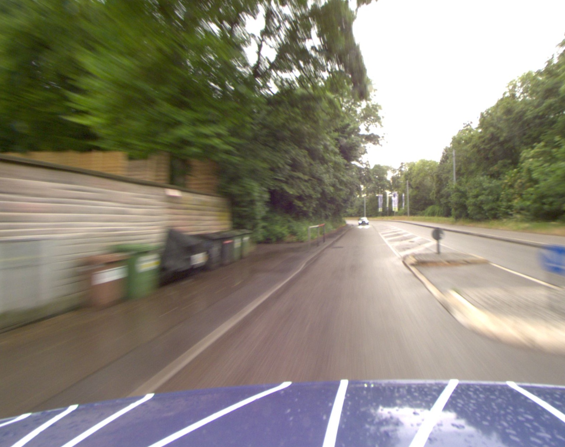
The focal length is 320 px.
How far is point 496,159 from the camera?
26.6m

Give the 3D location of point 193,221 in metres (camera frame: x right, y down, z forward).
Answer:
(-2.42, -0.06, 10.13)

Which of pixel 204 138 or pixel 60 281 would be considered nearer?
pixel 60 281

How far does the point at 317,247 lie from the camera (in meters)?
16.3

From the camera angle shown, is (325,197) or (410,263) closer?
(410,263)

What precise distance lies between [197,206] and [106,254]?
3.68 metres

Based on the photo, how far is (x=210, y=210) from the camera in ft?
36.6

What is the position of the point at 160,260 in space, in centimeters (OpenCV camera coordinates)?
(-255, 80, 785)

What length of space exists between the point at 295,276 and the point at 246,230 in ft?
18.5

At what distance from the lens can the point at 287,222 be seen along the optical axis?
68.9ft

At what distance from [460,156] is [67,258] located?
148ft

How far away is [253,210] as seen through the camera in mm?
13560

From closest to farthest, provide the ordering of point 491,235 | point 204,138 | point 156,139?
point 204,138 < point 156,139 < point 491,235

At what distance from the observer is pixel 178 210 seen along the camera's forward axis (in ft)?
30.8

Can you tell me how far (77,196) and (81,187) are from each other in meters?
0.19

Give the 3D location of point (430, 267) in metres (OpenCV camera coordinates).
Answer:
(4.41, 1.32, 8.97)

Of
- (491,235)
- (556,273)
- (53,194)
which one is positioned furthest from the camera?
(491,235)

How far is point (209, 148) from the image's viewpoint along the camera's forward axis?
952cm

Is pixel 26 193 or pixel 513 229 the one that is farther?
pixel 513 229

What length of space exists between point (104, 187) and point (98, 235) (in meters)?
0.90

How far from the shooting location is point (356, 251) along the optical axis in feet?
51.7

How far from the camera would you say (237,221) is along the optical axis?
13.6 meters

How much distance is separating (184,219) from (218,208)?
2166 mm
